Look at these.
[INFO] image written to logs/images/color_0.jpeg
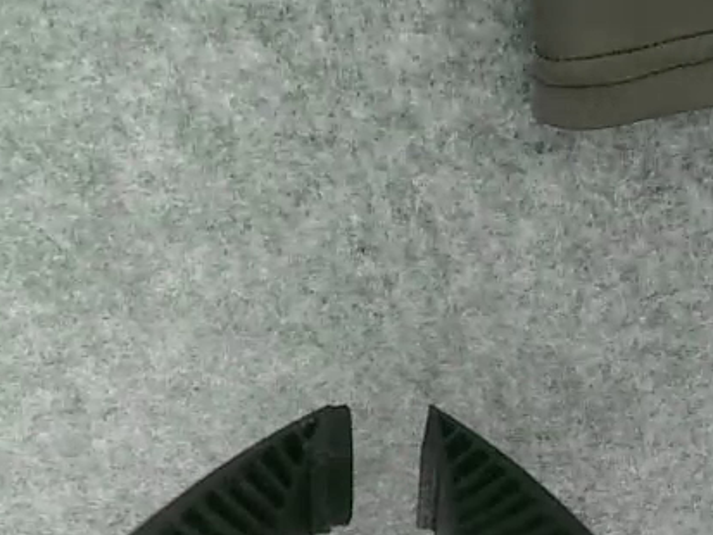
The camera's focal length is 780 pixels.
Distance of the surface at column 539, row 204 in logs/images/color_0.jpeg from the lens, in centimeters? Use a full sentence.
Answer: The surface at column 539, row 204 in logs/images/color_0.jpeg appears at a camera distance of 21.3cm.
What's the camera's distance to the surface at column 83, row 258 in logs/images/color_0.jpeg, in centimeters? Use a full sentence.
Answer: The depth of the surface at column 83, row 258 in logs/images/color_0.jpeg is 22.8cm.
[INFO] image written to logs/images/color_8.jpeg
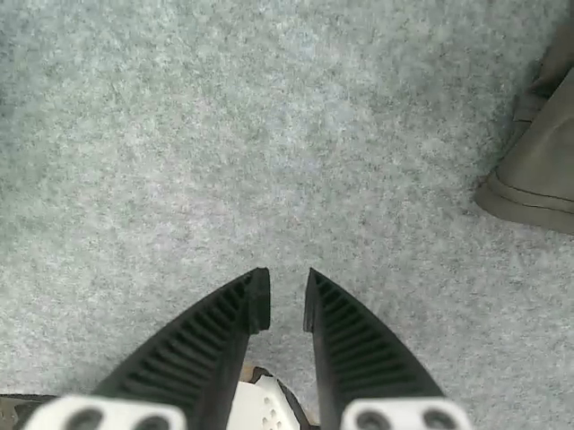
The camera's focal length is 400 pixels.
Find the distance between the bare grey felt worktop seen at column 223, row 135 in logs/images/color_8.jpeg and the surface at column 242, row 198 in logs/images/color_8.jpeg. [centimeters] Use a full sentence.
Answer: distance from the bare grey felt worktop seen at column 223, row 135 in logs/images/color_8.jpeg to the surface at column 242, row 198 in logs/images/color_8.jpeg is roughly 3.5cm
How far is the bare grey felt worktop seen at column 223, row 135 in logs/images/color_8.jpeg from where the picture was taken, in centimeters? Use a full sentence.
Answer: Looking through the camera, the bare grey felt worktop seen at column 223, row 135 in logs/images/color_8.jpeg is about 21.1cm away.
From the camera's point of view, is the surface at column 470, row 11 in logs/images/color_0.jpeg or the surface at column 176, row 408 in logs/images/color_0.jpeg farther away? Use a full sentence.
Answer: Of the pair the surface at column 176, row 408 in logs/images/color_0.jpeg and the surface at column 470, row 11 in logs/images/color_0.jpeg, the one farther out is the surface at column 176, row 408 in logs/images/color_0.jpeg.
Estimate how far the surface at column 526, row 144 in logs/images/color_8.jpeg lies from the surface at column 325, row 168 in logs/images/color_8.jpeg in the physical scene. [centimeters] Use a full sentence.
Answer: Going straight from the surface at column 325, row 168 in logs/images/color_8.jpeg to the surface at column 526, row 144 in logs/images/color_8.jpeg covers 9.7cm.
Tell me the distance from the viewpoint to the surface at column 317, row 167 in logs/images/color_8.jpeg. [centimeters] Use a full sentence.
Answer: The camera sees the surface at column 317, row 167 in logs/images/color_8.jpeg at a depth of 21.6cm.
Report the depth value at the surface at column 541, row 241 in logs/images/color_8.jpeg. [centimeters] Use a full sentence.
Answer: The estimated depth of the surface at column 541, row 241 in logs/images/color_8.jpeg from the camera is 23.3cm.
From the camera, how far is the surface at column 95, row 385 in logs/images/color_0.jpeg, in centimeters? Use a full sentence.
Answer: In camera coordinates, the surface at column 95, row 385 in logs/images/color_0.jpeg has a depth of 24.1cm.
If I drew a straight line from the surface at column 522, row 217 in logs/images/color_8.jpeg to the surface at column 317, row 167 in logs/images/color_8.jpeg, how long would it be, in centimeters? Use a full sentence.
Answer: The distance from the surface at column 522, row 217 in logs/images/color_8.jpeg to the surface at column 317, row 167 in logs/images/color_8.jpeg is 10.8cm.
